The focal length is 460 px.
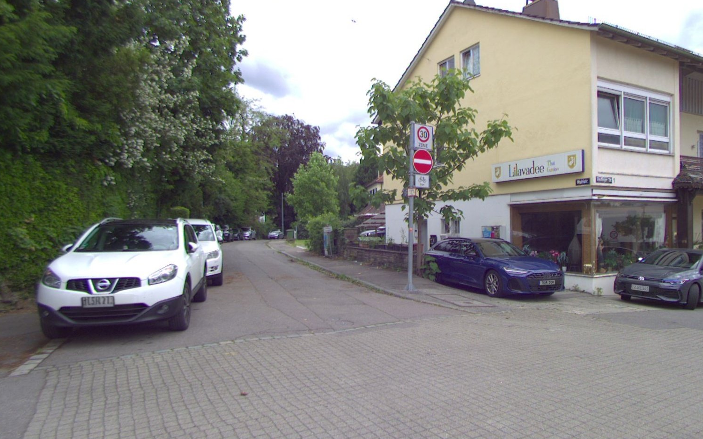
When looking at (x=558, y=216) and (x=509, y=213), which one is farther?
(x=558, y=216)

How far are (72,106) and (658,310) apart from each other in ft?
42.3

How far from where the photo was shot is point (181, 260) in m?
6.78

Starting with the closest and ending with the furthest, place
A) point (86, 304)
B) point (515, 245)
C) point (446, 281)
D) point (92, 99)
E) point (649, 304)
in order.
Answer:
point (86, 304), point (92, 99), point (649, 304), point (515, 245), point (446, 281)

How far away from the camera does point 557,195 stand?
537 inches

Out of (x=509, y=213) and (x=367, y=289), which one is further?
(x=509, y=213)

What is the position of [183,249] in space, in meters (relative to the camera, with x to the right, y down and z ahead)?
(-2.55, 0.44, 7.28)

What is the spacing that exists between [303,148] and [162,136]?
222ft

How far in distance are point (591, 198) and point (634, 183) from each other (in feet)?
6.13

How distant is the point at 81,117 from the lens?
9.54 metres

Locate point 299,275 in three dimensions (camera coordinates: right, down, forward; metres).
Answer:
(-1.58, 1.65, 14.30)

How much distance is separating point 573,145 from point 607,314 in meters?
5.75

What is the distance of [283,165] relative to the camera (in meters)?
78.7

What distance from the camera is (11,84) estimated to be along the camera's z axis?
23.3 ft

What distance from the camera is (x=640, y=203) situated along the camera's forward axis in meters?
13.8

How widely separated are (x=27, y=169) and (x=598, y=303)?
12074mm

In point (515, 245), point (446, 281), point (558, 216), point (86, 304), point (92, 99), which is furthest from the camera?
point (558, 216)

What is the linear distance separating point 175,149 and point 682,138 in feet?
59.2

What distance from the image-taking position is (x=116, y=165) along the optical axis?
11.4 m

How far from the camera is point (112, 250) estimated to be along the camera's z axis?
6911 millimetres

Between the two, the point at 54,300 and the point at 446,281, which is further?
the point at 446,281

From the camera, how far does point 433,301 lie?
31.3ft

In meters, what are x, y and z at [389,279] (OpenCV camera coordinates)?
(1.06, 1.58, 12.58)
